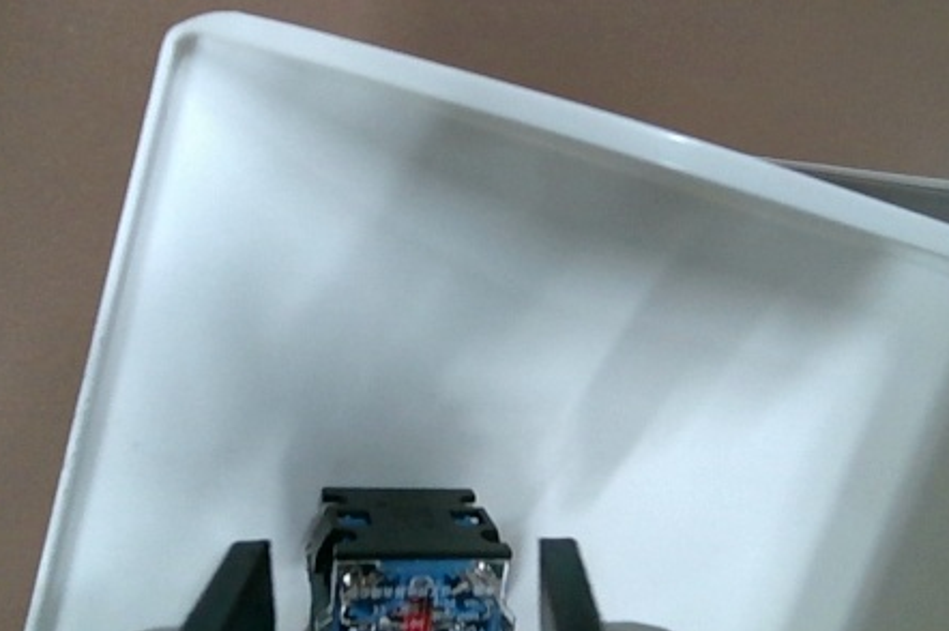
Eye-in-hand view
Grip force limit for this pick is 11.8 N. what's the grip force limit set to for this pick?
11.8 N
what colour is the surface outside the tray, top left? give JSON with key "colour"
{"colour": "brown"}
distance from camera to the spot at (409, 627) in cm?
16.2 centimeters
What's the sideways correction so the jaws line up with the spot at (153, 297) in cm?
5.2 centimeters to the left
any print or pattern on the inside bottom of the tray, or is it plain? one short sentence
The inside of the tray is plain, with only soft shadows across it.
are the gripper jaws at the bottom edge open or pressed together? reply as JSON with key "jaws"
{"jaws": "open"}
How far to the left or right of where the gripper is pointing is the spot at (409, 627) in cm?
0.1 centimeters to the right
